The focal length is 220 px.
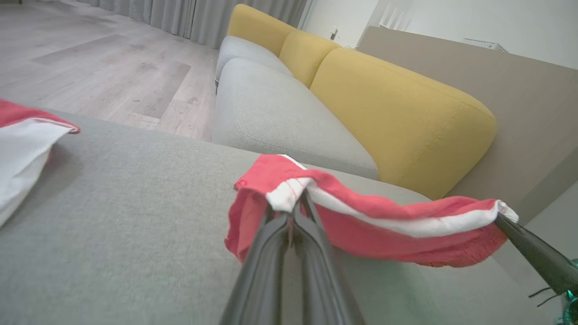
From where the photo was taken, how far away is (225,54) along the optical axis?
1639 mm

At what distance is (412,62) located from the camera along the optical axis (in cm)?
125.9

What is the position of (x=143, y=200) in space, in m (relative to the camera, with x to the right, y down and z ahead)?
(-0.169, 0.033, 0.253)

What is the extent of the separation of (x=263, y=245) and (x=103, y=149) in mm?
338

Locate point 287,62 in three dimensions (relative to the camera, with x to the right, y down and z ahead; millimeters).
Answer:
(-17, -1128, 2246)

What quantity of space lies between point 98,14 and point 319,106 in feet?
10.049

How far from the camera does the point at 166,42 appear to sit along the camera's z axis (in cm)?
248.9

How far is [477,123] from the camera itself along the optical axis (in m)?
0.704

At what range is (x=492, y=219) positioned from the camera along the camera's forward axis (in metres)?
0.206

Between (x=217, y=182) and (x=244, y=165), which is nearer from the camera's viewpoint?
(x=217, y=182)

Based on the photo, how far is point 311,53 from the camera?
1.770 meters

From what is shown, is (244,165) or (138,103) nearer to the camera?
(244,165)

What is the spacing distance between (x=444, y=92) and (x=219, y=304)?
0.896 meters

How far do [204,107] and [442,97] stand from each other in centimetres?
132.6

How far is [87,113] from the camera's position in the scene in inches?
37.35

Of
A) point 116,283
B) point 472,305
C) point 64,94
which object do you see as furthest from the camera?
point 64,94

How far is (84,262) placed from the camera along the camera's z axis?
182 mm

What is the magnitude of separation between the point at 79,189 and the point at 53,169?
4.6 cm

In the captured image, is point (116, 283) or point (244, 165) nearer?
point (116, 283)

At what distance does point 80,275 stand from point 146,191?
0.110 metres

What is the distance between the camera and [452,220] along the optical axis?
0.608ft

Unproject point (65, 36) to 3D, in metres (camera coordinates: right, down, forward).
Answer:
(-1.674, -1.016, 1.533)

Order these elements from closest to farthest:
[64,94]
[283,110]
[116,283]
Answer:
1. [116,283]
2. [283,110]
3. [64,94]
